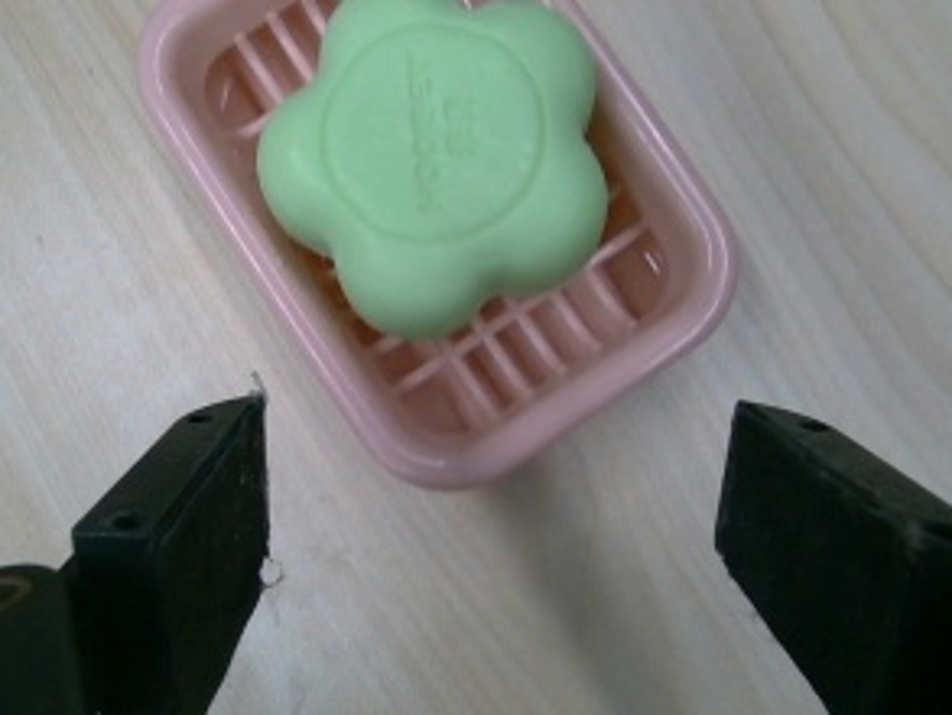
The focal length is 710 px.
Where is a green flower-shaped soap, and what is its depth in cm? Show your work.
Location: (433, 173)
Endpoints: (258, 169), (599, 169)
Size in pixels = 599 - 258 = 341 px
True size ≈ 6.2 cm
Depth = focal length · true size / size in pixels = 710 · 6.2 / 341 = 12.9 cm
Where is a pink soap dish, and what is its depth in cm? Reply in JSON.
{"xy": [456, 404], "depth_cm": 15.6}
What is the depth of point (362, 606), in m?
0.172
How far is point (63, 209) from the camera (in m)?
0.180
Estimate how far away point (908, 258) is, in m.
0.166
